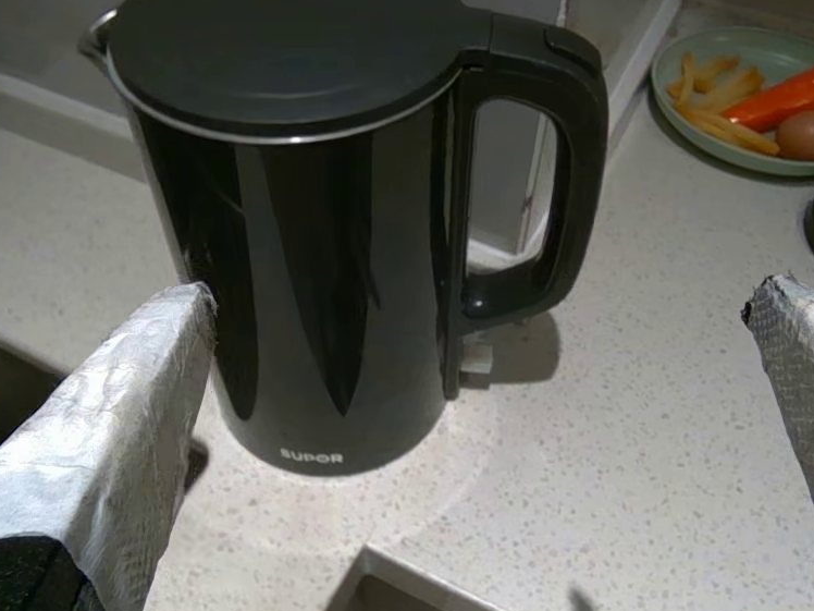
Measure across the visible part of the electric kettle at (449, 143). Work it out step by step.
Actual size ≈ 18.5 cm
Edge pixels: (172, 255), (601, 83)
Size in the image = √((601 - 172)² + (255 - 83)²) = 462 px
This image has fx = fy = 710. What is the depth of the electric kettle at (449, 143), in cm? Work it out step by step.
Distance = focal length · actual size / size in the image = 710 · 18.5 / 462 = 28.4 cm
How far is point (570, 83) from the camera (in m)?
0.254
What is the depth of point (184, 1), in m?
0.259
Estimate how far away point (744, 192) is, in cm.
54.4
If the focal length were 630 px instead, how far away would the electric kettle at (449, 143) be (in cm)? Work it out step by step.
Distance = focal length · actual size / size in the image = 630 · 18.5 / 462 = 25.2 cm
